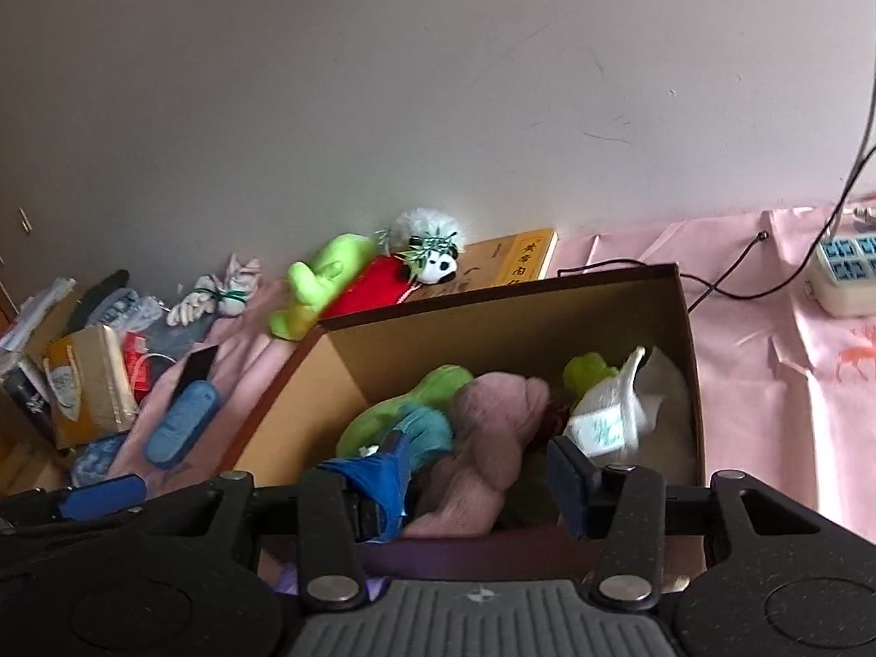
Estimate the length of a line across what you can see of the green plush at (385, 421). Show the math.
True span ≈ 12.4 cm
Edges: (336, 451), (470, 372)
Span in the image = √((470 - 336)² + (451 - 372)²) = 156 px
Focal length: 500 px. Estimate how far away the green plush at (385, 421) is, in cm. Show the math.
Distance from the camera = focal length × true span / span in the image = 500 × 12.4 / 156 = 39.7 cm
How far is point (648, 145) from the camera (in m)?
0.551
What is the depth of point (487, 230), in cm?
68.5
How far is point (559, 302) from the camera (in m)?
0.375
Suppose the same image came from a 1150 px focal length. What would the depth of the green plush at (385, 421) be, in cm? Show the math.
Distance from the camera = focal length × true span / span in the image = 1150 × 12.4 / 156 = 91.4 cm
